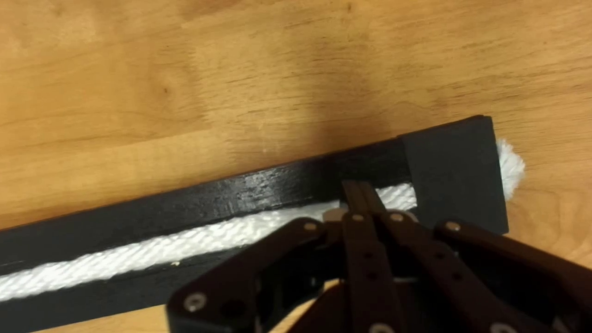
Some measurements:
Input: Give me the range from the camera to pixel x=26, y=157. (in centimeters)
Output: 26.0
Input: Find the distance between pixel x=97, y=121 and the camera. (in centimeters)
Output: 25.3
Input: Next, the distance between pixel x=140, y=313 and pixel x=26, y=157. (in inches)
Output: 5.9
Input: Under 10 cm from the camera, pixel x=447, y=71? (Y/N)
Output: N
